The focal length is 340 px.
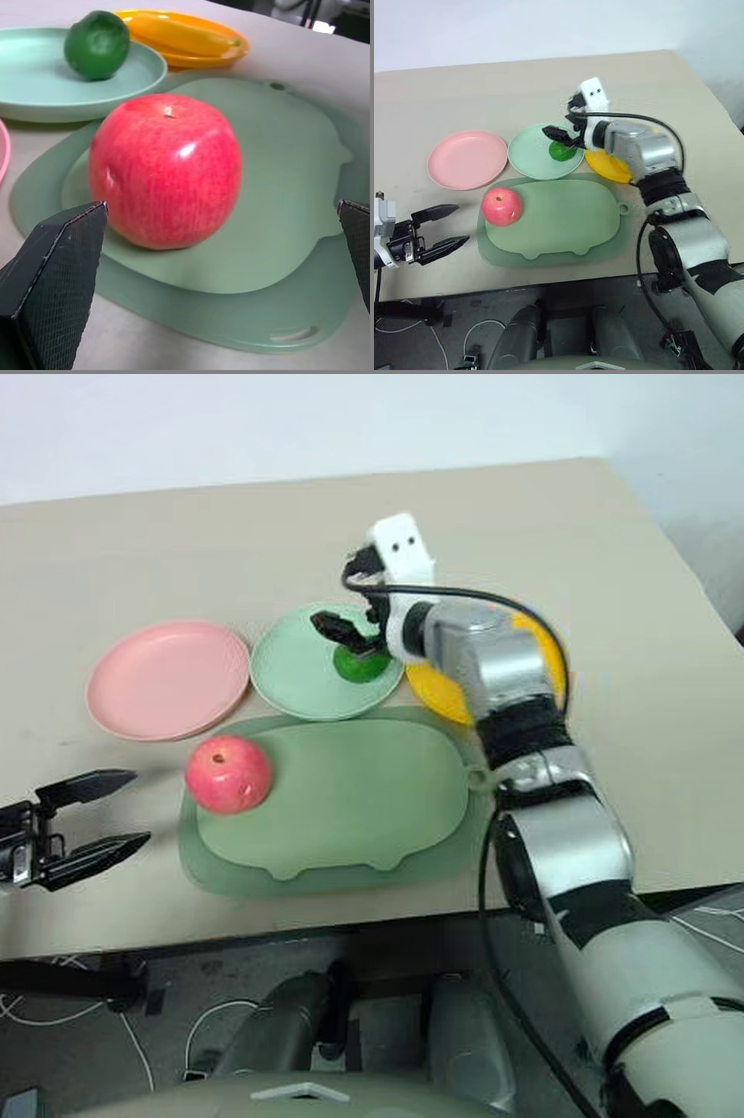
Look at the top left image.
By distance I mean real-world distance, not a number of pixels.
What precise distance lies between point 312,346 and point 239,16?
65.6cm

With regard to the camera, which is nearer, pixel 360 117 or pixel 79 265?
pixel 79 265

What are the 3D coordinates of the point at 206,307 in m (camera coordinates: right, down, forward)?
(0.010, 0.056, 0.157)

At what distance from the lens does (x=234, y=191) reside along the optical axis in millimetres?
164

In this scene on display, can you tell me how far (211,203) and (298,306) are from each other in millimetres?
67

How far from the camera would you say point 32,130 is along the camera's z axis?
0.820ft

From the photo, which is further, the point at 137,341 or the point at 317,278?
the point at 317,278

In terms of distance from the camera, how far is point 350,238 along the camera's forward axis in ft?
0.308

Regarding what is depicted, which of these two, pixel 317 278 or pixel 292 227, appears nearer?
pixel 317 278

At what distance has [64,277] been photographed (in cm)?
7.2

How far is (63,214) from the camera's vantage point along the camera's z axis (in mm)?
86

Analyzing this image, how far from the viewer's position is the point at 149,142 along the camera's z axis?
5.65 inches

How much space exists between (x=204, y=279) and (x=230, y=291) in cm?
1.4

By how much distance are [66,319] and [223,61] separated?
1.209 ft

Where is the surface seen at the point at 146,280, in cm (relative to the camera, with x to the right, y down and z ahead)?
(-1.8, 4.5, 16.3)

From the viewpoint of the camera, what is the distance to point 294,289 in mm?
171

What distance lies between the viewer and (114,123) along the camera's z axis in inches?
6.09

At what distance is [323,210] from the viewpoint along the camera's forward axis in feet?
0.725

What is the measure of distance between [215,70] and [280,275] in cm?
28.6

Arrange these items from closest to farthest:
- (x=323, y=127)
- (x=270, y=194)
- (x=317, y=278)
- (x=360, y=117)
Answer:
(x=317, y=278)
(x=270, y=194)
(x=323, y=127)
(x=360, y=117)

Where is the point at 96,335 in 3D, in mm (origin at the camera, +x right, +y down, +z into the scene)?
(-37, 63, 142)

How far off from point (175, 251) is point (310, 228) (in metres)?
0.086

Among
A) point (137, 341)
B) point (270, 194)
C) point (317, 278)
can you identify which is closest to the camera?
point (137, 341)
